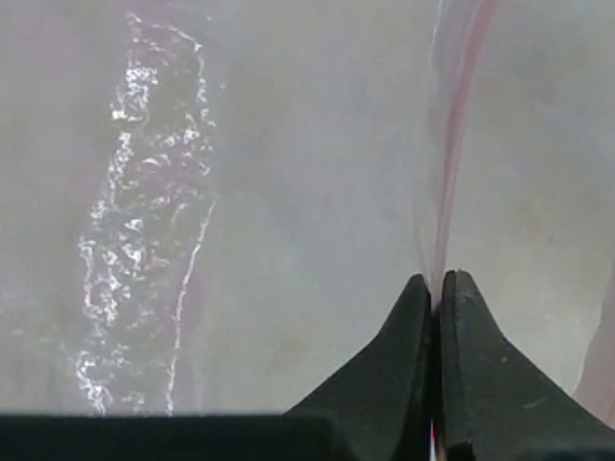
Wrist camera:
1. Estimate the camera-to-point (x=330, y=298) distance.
Its depth is about 33.6 centimetres.
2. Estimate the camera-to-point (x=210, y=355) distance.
Its depth is about 33.5 centimetres.
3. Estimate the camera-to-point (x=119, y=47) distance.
Its depth is about 34.3 centimetres.
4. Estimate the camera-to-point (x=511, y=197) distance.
Its depth is about 34.0 centimetres.
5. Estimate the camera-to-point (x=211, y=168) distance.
Its depth is about 34.0 centimetres.
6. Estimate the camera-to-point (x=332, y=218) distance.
Its depth is about 33.9 centimetres.
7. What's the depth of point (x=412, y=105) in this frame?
Looks like 34.2 centimetres.
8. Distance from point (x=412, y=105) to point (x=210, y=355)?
Around 13.7 centimetres.
